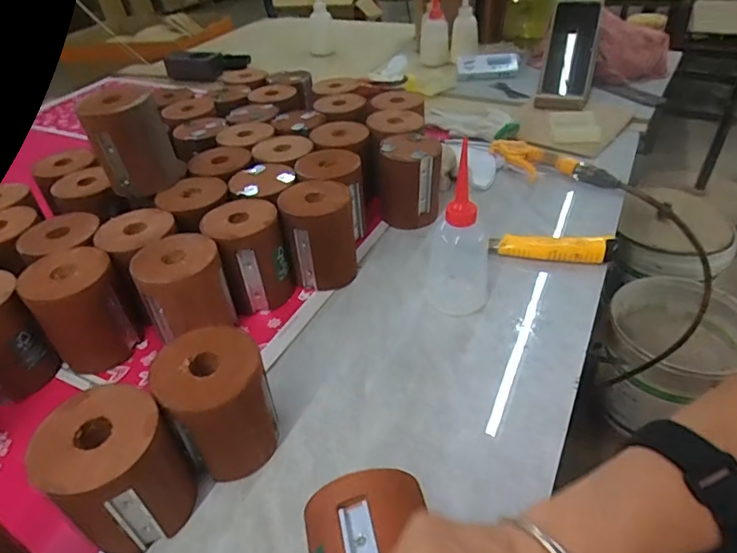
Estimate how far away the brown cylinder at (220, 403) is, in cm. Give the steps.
Edges: (179, 336), (268, 461)
Actual size ≈ 11.8 cm
Size in pixels = sqrt((268 - 179)^2 + (461 - 336)^2) = 153 px
Focal length ≈ 510 px
Depth = focal length * actual size / size in pixels = 510 * 11.8 / 153 = 39.3 cm
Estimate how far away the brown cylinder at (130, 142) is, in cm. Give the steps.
Edges: (104, 86), (155, 194)
Actual size ≈ 13.2 cm
Size in pixels = sqrt((155 - 104)^2 + (194 - 86)^2) = 119 px
Depth = focal length * actual size / size in pixels = 510 * 13.2 / 119 = 56.6 cm
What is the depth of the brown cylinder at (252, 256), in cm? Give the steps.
Edges: (234, 199), (260, 311)
Actual size ≈ 12.4 cm
Size in pixels = sqrt((260 - 234)^2 + (311 - 199)^2) = 115 px
Depth = focal length * actual size / size in pixels = 510 * 12.4 / 115 = 55.0 cm
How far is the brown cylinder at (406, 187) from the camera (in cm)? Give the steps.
Edges: (410, 133), (406, 230)
Actual size ≈ 12.6 cm
Size in pixels = sqrt((410 - 406)^2 + (230 - 133)^2) = 97 px
Depth = focal length * actual size / size in pixels = 510 * 12.6 / 97 = 66.2 cm
